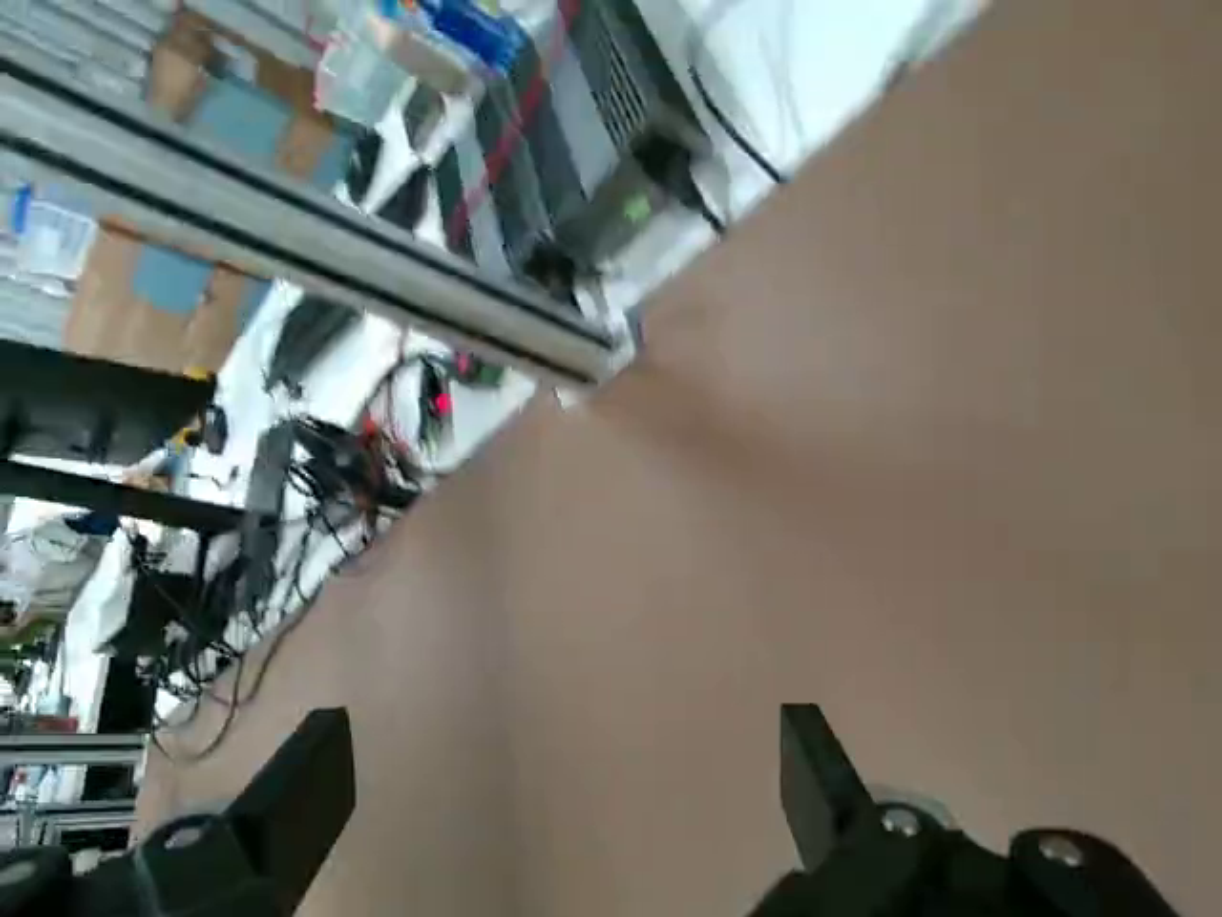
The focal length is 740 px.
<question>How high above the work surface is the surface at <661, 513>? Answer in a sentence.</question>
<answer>Its height is 0 cm.</answer>
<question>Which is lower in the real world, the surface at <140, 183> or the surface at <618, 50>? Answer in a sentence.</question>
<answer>The surface at <618, 50> is lower.</answer>
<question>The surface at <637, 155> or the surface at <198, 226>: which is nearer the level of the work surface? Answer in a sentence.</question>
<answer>It's the surface at <637, 155>.</answer>
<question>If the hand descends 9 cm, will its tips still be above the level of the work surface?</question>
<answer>yes</answer>
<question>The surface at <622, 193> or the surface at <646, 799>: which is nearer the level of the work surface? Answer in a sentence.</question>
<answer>The surface at <646, 799> is lower.</answer>
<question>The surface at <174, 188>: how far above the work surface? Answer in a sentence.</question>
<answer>It's 29 cm up.</answer>
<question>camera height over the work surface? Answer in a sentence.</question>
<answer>The camera is at 31 cm.</answer>
